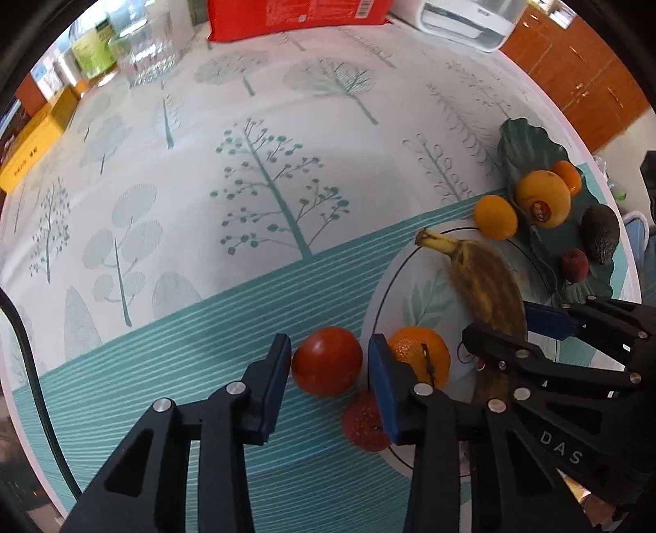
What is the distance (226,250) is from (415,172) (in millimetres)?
147

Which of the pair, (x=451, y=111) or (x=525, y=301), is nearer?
(x=525, y=301)

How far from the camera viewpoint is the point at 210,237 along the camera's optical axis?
146 millimetres

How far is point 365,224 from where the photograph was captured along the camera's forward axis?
15.8cm

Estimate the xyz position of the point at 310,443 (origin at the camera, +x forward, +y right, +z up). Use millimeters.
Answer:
(125, -9, -97)

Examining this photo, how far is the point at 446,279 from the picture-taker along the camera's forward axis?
15.6cm

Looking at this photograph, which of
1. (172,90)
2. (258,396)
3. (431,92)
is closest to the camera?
(258,396)

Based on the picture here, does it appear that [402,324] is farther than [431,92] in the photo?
No

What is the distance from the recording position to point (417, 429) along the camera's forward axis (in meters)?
0.064

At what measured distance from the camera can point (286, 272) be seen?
146mm

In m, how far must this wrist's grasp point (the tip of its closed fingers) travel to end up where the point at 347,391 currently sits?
0.033

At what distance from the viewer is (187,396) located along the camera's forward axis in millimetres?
123

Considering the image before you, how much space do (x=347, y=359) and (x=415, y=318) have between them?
0.197ft

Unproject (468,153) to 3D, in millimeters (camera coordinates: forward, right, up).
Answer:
(188, 133, 116)

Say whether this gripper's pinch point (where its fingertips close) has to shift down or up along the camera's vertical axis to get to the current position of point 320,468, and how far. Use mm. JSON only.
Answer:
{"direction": "down", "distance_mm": 81}

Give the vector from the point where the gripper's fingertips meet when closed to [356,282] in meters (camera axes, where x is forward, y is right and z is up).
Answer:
(0.019, 0.018, 0.032)

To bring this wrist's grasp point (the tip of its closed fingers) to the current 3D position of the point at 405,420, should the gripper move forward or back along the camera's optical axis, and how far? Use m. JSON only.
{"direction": "back", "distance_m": 0.063}

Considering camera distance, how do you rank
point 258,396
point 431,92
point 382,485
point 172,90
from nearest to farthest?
point 258,396 < point 382,485 < point 172,90 < point 431,92

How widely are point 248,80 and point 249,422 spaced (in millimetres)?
271

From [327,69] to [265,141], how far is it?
127 mm

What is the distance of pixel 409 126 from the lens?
18.6cm

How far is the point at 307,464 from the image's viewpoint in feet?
0.398

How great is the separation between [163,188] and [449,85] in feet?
1.085

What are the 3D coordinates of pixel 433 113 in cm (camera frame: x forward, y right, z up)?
(19.6, 10.7, 16.4)

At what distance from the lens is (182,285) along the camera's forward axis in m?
0.137

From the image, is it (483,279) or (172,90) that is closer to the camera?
(483,279)

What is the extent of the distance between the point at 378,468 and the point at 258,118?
0.269 meters
